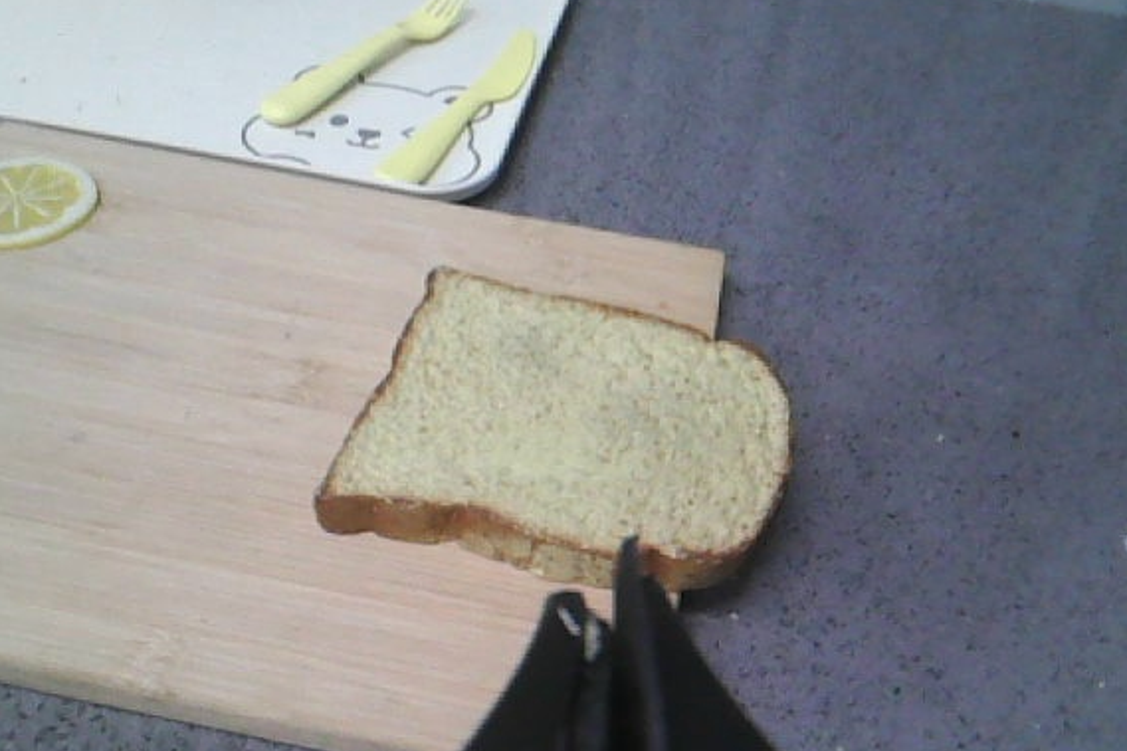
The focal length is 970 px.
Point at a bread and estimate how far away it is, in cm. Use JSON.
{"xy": [537, 429], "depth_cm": 32.7}
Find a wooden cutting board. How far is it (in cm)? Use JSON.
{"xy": [171, 363], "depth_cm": 35.2}
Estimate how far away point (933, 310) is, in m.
0.44
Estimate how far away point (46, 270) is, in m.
0.38
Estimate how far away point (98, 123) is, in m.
0.47
